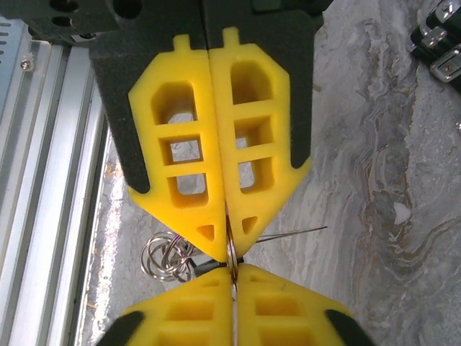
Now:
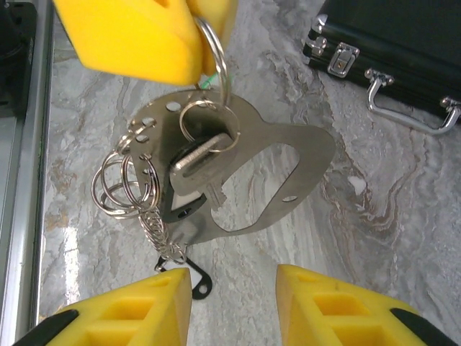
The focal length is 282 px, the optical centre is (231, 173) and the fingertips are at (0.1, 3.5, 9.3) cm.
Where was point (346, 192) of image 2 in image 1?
[385, 218]
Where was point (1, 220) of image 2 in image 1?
[72, 152]
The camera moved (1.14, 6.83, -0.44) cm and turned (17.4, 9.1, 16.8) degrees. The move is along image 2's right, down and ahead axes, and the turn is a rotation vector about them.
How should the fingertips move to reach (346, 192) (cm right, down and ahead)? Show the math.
Match in image 1: (385, 218)
Lens distortion: small
Without the rotation = (385, 218) rotated by (-17.4, -9.1, -16.8) degrees = (359, 263)
Shift in y = 263 - 192 = 71 px
Pixels from centre = 263 - 173 = 90 px
Depth = (focal length * move down - pixels from centre * move ahead) / shift = (282 * 6.83 - 90 * (-0.44)) / 71 = (1926.06 - (-39.6)) / 71 = 1965.66 / 71 = 27.7 cm
Right of the camera = (x - centre x) * depth / focal length = (346 - 231) * 27.7 / 282 = 11.3 cm
Down from the camera = (y - centre y) * depth / focal length = (192 - 173) * 27.7 / 282 = 1.9 cm
Offset = (right, down, depth) - fingertips = (11.3, 1.9, 27.7) - (0.1, 3.5, 9.3) = (11.2, -1.6, 18.4) cm
If I closed now, would that point be between the fingertips? no
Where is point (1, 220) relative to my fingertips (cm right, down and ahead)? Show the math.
Match in image 1: (72, 152)
Lens distortion: small
Without the rotation = (72, 152) rotated by (-17.4, -9.1, -16.8) degrees = (10, 304)
Shift in y = 304 - 220 = 84 px
Pixels from centre = 304 - 173 = 131 px
Depth = (focal length * move down - pixels from centre * move ahead) / shift = (282 * 6.83 - 131 * (-0.44)) / 84 = (1926.06 - (-57.64)) / 84 = 1983.7 / 84 = 23.6 cm
Right of the camera: about -19.4 cm
Down from the camera: about 4.0 cm
Offset = (right, down, depth) - fingertips = (-19.4, 4.0, 23.6) - (0.1, 3.5, 9.3) = (-19.5, 0.5, 14.3) cm
If I closed now, would that point be between the fingertips? no
